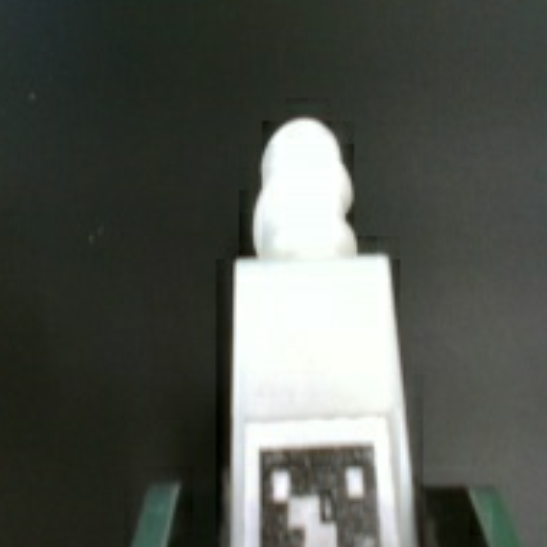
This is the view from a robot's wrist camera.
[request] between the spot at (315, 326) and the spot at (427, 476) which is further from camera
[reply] the spot at (427, 476)
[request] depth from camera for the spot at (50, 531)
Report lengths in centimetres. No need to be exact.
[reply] 10 cm
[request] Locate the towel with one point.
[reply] I can't find the towel in this picture.
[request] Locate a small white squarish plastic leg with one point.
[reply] (318, 335)
